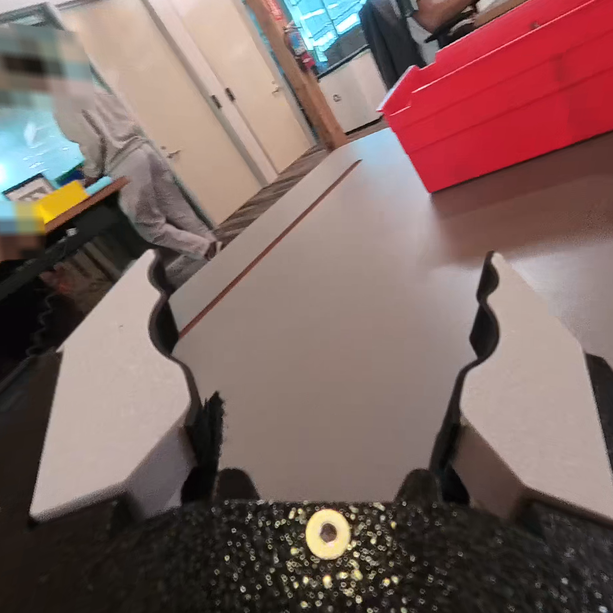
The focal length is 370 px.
The range from the camera to the spot at (231, 0) is 4302 millimetres.
The range from the camera to the spot at (553, 17) is 377 millimetres.
The range from the camera to the spot at (474, 549) is 50 millimetres.
The range from the camera to the spot at (375, 3) is 1723 millimetres.
The range from the camera to the spot at (143, 126) is 3737 millimetres.
The range from the camera to the spot at (545, 413) is 70 millimetres.
